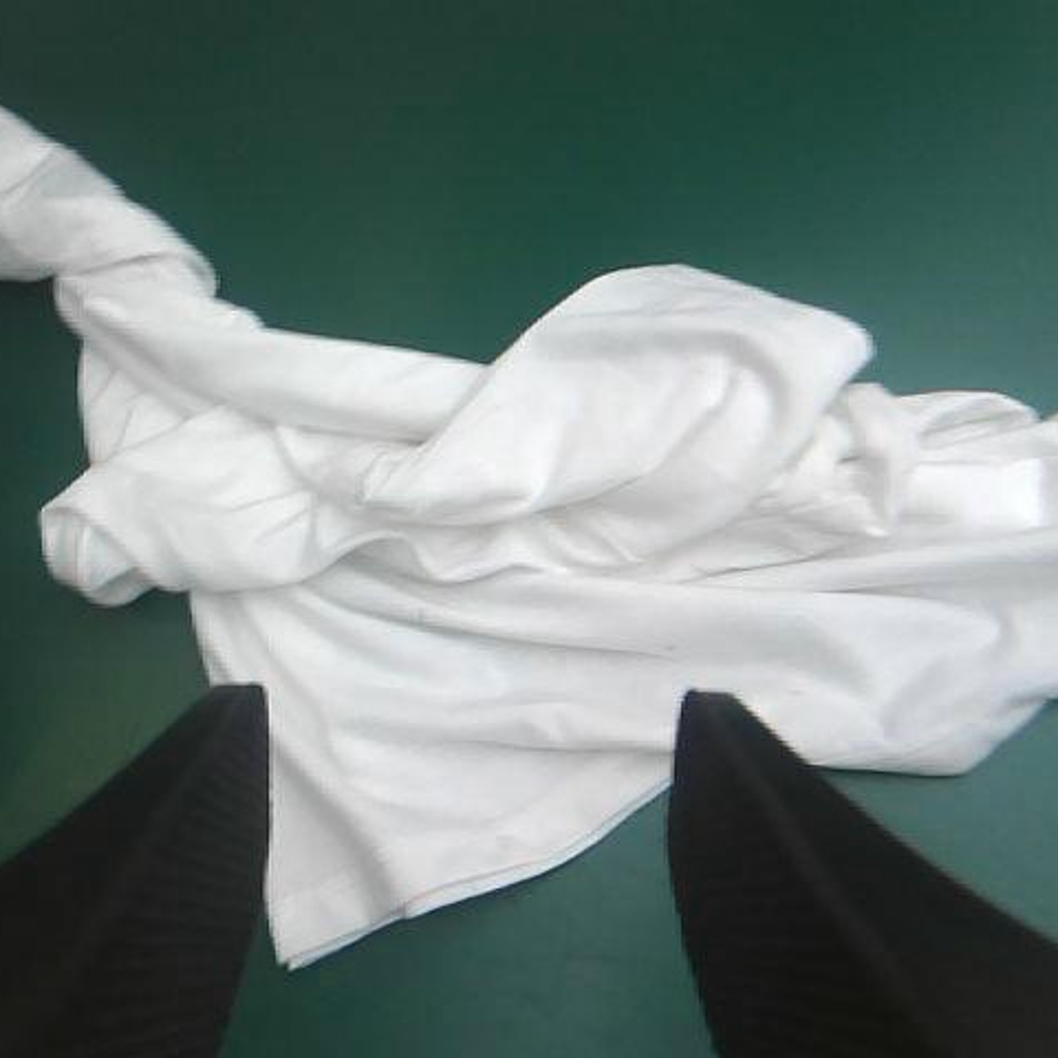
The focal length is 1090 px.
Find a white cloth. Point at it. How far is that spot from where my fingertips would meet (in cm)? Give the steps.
Where the fingertips would meet: at (470, 763), depth ≈ 12.2 cm
White cloth: at (477, 571), depth ≈ 43.5 cm
Ahead = object depth − fingertip depth = 43.5 − 12.2 = 31.3 cm
Right of the fingertips ≈ 0.6 cm
Down from the fingertips ≈ 0.6 cm
Distance = √(ahead² + right² + down²) = √(31.3² + 0.6² + 0.6²) = 31.3 cm
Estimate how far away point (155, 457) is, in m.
0.489
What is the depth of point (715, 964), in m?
0.105
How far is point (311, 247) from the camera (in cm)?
52.7
